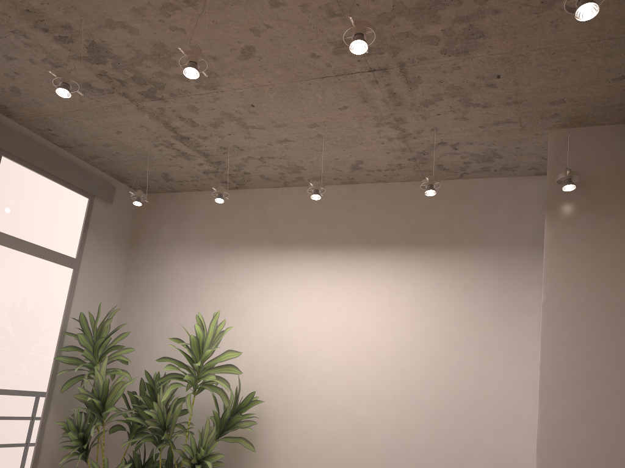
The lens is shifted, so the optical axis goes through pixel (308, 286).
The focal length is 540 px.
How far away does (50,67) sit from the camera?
3.50 m

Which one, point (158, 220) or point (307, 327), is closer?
point (307, 327)

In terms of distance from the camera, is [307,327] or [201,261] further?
[201,261]

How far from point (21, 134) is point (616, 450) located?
15.8 ft

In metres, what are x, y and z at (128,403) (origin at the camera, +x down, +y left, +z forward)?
(1.04, 1.61, 4.80)

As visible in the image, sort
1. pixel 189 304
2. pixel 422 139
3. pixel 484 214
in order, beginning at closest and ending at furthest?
pixel 422 139, pixel 484 214, pixel 189 304

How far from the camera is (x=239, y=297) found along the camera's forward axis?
16.3ft

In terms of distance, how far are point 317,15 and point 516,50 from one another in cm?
104

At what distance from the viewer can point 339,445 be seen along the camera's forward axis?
14.0ft

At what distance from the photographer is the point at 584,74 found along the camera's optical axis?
2893 millimetres

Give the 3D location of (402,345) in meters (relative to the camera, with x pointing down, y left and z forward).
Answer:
(0.47, -0.74, 4.25)

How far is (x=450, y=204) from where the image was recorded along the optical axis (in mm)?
4369

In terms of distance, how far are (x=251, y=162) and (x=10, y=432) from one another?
299cm

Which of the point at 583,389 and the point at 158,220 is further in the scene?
the point at 158,220

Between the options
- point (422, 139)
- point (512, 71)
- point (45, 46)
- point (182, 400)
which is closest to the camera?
point (512, 71)

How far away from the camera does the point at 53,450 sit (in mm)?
4819

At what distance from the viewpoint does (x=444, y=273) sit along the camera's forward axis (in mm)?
4257

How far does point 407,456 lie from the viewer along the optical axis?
13.3 feet

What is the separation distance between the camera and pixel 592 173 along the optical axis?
10.9ft

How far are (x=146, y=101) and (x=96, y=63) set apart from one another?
45cm

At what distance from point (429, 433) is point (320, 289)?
148 centimetres

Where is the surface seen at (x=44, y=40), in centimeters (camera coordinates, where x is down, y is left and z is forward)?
(-147, 157, 321)

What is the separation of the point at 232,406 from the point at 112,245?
87.0 inches
